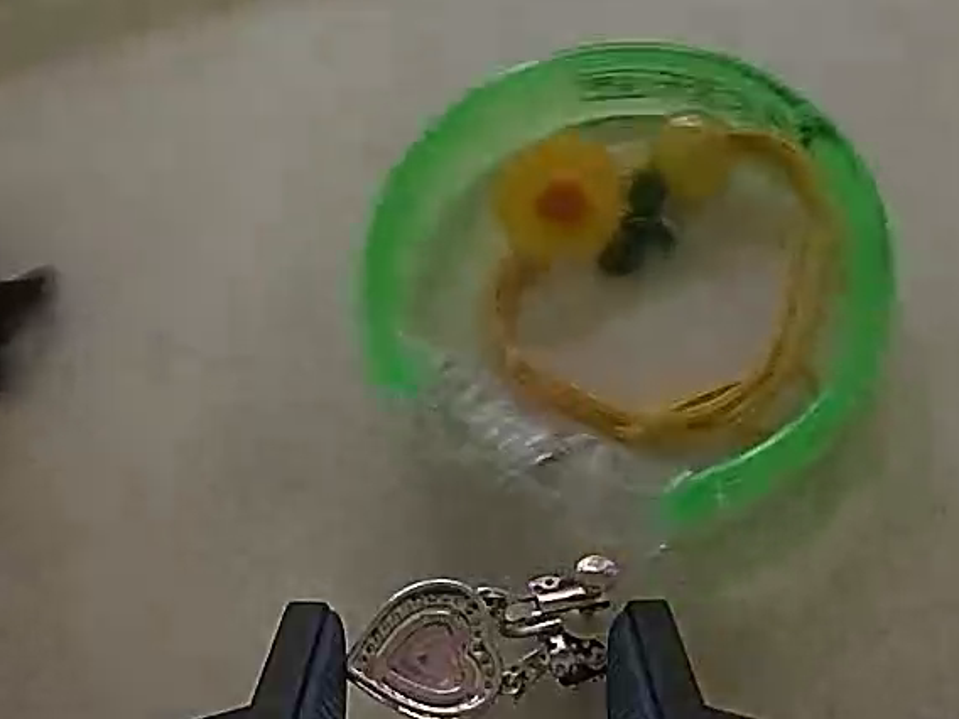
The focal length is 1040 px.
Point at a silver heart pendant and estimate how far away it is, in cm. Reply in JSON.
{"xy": [428, 659], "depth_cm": 12.8}
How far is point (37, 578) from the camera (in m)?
0.16
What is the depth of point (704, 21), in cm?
16.7
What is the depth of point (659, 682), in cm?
9.9
